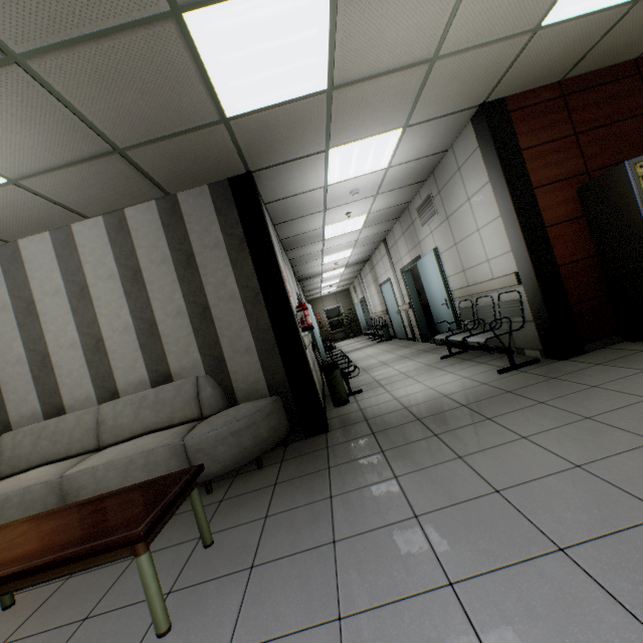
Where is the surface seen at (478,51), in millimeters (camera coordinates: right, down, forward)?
(1488, -2553, 3043)

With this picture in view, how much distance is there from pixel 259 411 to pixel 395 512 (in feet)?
6.04

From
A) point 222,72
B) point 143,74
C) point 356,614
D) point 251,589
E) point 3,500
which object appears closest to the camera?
point 356,614

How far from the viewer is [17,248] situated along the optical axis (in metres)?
3.91

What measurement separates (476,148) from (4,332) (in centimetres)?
642

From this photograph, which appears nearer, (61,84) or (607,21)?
(61,84)

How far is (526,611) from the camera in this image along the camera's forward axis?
1183 mm

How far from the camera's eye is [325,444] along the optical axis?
3.47 meters

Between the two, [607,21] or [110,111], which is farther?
[607,21]

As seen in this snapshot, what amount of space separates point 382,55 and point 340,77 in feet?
1.26

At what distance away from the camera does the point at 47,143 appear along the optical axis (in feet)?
8.55

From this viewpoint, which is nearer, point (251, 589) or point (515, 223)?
point (251, 589)

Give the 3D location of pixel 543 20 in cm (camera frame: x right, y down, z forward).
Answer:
(201, -273, 291)

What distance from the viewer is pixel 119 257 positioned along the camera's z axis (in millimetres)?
3910

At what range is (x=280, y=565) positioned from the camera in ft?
5.96

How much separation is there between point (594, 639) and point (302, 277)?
11828 mm

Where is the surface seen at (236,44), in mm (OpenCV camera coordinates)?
(-596, -1942, 2256)

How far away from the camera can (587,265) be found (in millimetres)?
3945

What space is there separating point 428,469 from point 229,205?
139 inches

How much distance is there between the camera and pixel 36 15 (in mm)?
1750

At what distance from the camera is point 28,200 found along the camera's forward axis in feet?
10.6

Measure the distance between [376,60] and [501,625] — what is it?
12.2 feet

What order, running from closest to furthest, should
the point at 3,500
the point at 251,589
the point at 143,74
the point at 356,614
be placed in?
the point at 356,614
the point at 251,589
the point at 143,74
the point at 3,500
